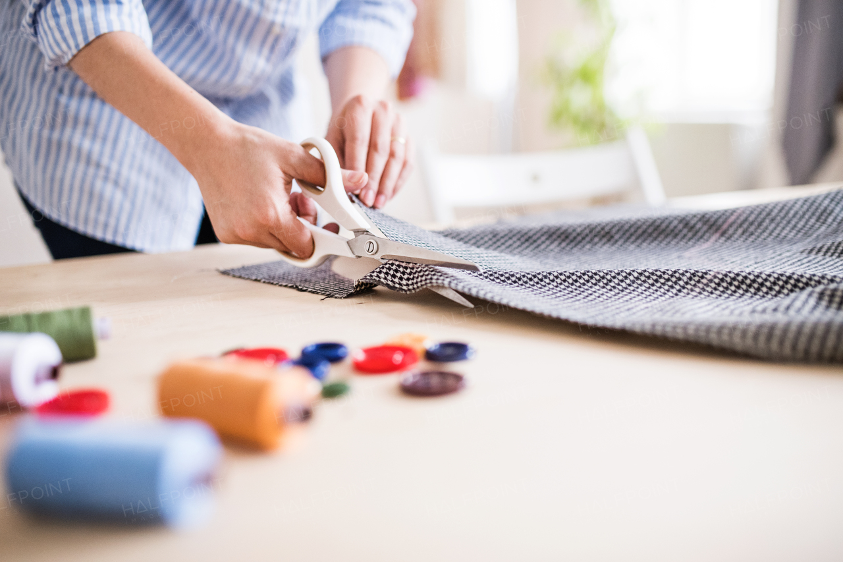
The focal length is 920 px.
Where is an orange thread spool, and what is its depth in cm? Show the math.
Location: (238, 397)
Edge pixels: (159, 387), (312, 404)
Apparent span = √((312 − 159)² + (404 − 387)²) = 154 px
Actual span ≈ 5.3 cm
Distance = focal length × actual span / apparent span = 920 × 5.3 / 154 = 31.7 cm
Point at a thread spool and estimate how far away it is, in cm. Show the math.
Location: (114, 470)
Edge pixels: (6, 466), (213, 474)
Apparent span = √((213 − 6)² + (474 − 466)²) = 207 px
Actual span ≈ 6.2 cm
Distance = focal length × actual span / apparent span = 920 × 6.2 / 207 = 27.6 cm
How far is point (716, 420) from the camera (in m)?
0.338
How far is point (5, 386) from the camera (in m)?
0.347
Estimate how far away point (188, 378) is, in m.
0.325
